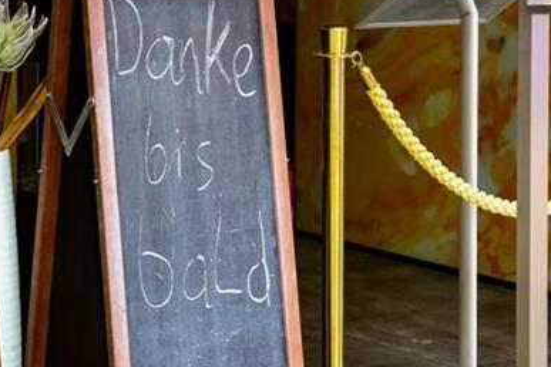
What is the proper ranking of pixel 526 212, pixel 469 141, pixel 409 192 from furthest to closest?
1. pixel 409 192
2. pixel 469 141
3. pixel 526 212

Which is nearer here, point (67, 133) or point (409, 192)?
point (67, 133)

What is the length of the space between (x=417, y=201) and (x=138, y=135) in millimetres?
2506

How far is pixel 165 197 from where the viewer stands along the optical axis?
3.40 metres

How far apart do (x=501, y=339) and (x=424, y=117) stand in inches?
43.5

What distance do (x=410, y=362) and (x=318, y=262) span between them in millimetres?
1292

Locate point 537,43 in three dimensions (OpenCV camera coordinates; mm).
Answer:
(535, -287, 3321)

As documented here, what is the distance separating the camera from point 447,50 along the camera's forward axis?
218 inches

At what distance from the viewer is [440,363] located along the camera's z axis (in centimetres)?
457

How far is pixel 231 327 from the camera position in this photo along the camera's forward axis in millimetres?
3487

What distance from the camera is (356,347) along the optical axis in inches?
187

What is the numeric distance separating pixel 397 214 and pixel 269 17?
2.37m

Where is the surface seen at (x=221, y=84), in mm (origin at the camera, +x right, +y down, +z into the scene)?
(-118, -215, 3500)

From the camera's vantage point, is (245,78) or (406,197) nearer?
(245,78)

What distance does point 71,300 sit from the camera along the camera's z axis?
3.56 metres

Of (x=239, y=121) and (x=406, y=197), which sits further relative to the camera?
(x=406, y=197)

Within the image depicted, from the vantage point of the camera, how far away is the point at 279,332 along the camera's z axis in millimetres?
3563

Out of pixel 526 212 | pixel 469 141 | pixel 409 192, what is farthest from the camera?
pixel 409 192

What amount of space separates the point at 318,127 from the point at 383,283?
870 millimetres

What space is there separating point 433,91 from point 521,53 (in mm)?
2301

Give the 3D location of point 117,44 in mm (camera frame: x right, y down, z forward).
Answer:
(-328, -289, 3335)

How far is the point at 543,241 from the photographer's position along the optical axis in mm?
3412

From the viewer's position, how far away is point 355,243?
608cm
